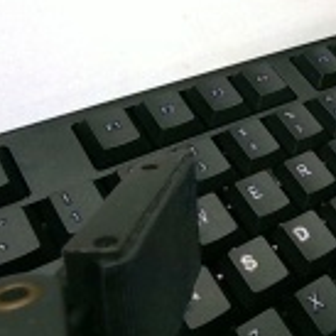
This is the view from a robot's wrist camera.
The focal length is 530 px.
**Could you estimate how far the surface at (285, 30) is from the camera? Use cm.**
24.7

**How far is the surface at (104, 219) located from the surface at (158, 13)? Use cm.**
18.2

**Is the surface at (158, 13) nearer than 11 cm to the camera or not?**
no

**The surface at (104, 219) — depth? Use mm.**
82

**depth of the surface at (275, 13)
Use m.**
0.255

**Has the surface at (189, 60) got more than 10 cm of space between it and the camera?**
yes

